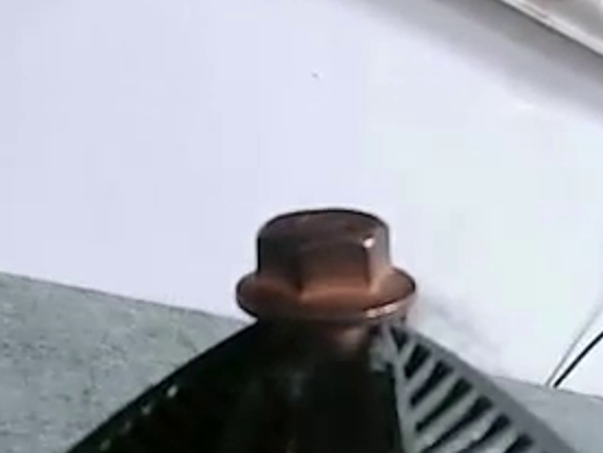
Estimate the depth separation of the spot at pixel 68,440 relative to the bolt at 322,270. 28.2 cm
In this picture, how far from the camera is the spot at pixel 566,103? 64.1 cm
What is the Euclidean distance between the bolt at 322,270 and the spot at pixel 398,55? 45.7 cm
How far away does the spot at pixel 178,182 sit from the point where this was shot? 53.4 cm
how far away is the spot at pixel 464,381 from the camera in this shot 11.9 cm
The spot at pixel 156,57 is how far from the camera? 49.4 cm
Where along the depth axis is the spot at pixel 398,55, counting from the camera? 56.5 cm
